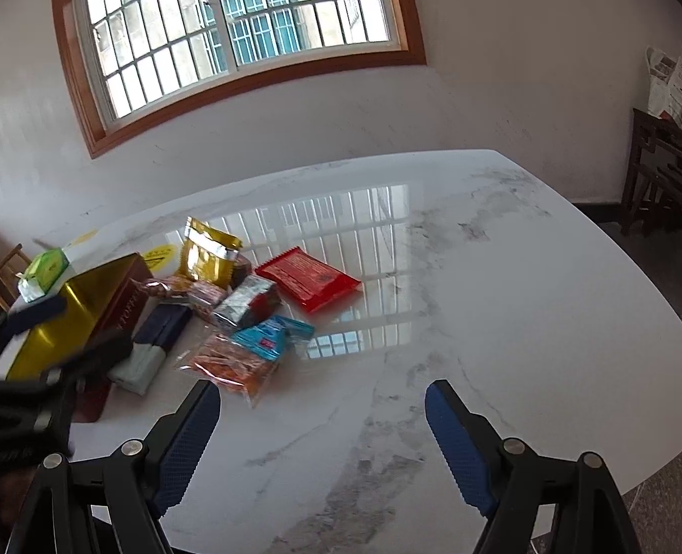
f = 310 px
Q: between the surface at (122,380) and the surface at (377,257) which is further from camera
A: The surface at (377,257).
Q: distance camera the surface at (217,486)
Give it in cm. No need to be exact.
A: Around 16 centimetres.
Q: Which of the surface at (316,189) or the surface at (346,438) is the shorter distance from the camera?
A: The surface at (346,438).
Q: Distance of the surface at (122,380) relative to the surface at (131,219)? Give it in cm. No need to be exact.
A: Around 63 centimetres.
